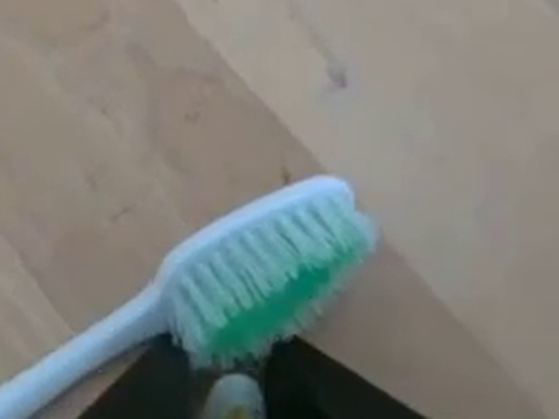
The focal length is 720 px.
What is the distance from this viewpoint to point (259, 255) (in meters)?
0.095

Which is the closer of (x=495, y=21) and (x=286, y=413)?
(x=286, y=413)

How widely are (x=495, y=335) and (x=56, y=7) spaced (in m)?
0.081

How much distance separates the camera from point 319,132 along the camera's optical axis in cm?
10.8

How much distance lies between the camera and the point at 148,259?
103mm

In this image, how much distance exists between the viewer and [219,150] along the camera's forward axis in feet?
0.350

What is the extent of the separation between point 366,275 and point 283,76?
0.103 feet

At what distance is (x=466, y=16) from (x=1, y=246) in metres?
0.076

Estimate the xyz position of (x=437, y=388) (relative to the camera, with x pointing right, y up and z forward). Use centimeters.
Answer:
(2.1, -2.4, 10.1)

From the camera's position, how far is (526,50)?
112 millimetres

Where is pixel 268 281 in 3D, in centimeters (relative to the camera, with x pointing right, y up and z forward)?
(-0.2, -0.9, 9.4)

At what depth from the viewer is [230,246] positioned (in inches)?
3.73

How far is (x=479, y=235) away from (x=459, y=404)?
23 millimetres

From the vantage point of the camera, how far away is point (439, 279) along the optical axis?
4.11 inches

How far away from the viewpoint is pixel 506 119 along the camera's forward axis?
11.0cm

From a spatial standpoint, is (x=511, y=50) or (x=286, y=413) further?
(x=511, y=50)

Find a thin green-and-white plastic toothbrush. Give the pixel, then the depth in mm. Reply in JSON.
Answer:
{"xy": [105, 353], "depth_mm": 97}
